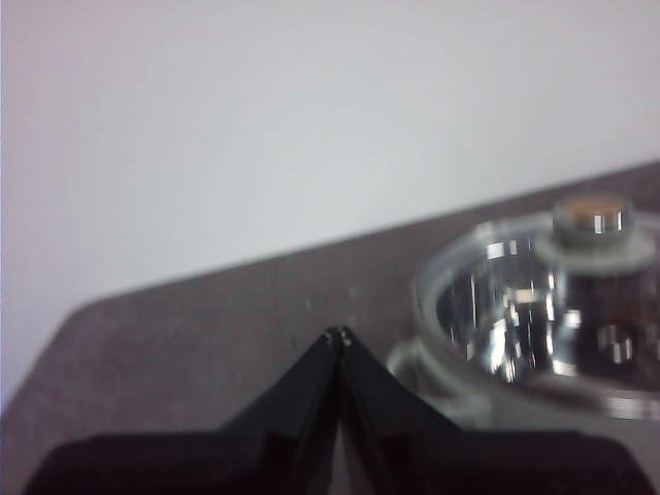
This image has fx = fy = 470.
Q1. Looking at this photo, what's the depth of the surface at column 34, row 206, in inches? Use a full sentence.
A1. In this image, the depth of the surface at column 34, row 206 is roughly 28.4 inches.

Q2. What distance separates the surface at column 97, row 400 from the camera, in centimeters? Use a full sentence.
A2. The camera sees the surface at column 97, row 400 at a depth of 53.4 centimeters.

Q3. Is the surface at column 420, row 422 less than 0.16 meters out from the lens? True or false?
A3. True.

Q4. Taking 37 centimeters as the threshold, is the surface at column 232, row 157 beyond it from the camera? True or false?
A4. True.

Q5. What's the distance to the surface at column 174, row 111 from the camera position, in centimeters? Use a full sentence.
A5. Along the camera's viewing axis, the surface at column 174, row 111 is 71.5 centimeters out.

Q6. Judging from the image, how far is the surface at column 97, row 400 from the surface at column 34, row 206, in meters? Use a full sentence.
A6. In the real scene, the surface at column 97, row 400 and the surface at column 34, row 206 are separated by 0.358 meters, point to point.

